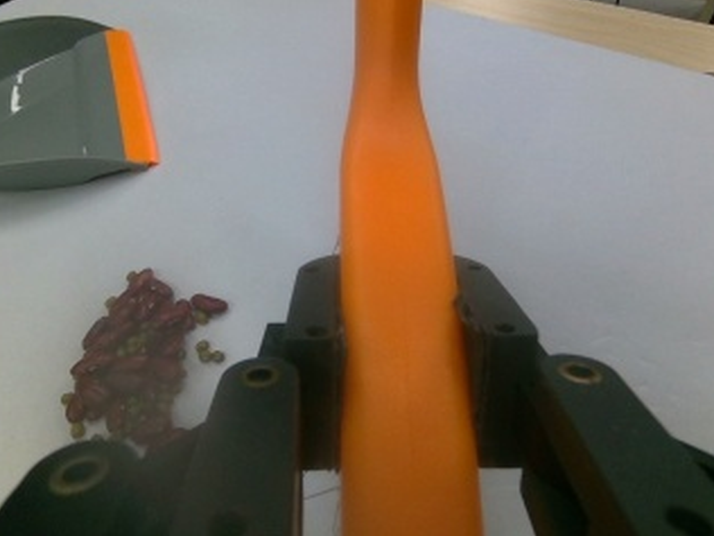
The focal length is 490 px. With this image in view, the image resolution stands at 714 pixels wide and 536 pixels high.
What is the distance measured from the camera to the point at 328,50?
33.2 centimetres

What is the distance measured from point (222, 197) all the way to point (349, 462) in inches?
7.68

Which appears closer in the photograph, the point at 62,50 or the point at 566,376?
the point at 566,376

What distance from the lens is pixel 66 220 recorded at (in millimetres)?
248

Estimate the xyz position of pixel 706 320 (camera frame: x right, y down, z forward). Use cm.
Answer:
(13.2, 2.0, 18.7)

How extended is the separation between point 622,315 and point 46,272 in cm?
25.2

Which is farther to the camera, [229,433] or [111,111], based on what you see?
[111,111]

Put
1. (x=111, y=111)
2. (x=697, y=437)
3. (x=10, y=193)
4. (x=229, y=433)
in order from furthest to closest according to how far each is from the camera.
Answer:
(x=111, y=111) → (x=10, y=193) → (x=697, y=437) → (x=229, y=433)

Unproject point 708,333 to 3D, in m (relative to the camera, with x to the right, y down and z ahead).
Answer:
(0.130, 0.024, 0.184)

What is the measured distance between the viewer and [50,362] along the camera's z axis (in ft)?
0.644

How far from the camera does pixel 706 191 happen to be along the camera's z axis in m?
0.227

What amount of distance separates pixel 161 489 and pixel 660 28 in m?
0.427

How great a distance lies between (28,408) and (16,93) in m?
0.247

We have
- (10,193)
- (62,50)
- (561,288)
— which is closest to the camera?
(561,288)

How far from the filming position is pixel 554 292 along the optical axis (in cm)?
19.9

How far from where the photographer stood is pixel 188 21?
0.378 m

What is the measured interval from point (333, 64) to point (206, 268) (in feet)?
0.573

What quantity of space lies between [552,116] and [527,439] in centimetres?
23.5

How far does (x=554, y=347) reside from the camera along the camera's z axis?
0.185m

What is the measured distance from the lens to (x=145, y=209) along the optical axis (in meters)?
0.249

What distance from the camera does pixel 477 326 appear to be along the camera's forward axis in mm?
82

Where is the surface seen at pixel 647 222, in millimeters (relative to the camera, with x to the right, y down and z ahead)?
(128, -20, 218)

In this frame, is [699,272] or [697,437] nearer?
[697,437]
